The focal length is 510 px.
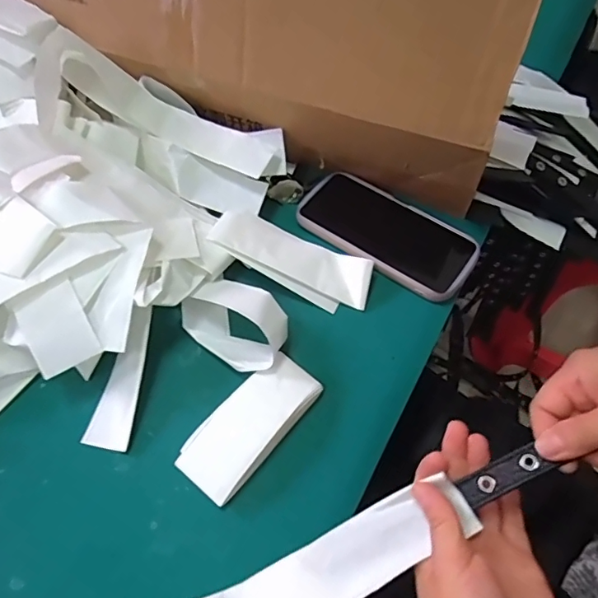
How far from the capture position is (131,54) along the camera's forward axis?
1.646 feet

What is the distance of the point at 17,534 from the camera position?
0.355 metres

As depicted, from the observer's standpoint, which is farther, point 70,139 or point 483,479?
point 70,139

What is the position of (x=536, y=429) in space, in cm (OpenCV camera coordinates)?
(14.8, 8.1, 31.6)

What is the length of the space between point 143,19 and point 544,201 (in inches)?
16.78

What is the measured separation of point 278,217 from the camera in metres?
0.523

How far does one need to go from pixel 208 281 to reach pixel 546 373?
0.912 meters

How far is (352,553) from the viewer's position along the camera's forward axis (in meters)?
0.323

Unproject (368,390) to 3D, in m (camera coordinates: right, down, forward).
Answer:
(0.056, 0.073, 0.408)

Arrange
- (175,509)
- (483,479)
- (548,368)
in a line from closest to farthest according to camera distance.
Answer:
(483,479) → (175,509) → (548,368)

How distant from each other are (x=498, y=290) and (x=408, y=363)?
22.54 inches

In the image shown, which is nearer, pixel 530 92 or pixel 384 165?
pixel 384 165

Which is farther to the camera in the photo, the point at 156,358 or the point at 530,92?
the point at 530,92

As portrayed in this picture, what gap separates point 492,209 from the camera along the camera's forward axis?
19.88 inches

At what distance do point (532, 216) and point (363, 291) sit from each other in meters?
0.198

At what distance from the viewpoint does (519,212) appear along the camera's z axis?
51.0 cm

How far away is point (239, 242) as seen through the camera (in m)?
0.454

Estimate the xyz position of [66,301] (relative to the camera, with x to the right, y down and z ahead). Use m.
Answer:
(-0.176, 0.002, 0.385)

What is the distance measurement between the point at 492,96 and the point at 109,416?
1.280ft

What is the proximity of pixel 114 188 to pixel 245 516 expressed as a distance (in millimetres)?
286

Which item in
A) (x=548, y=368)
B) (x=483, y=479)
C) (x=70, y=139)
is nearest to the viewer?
(x=483, y=479)

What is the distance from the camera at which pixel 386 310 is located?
454 mm

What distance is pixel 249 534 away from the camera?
0.352 meters
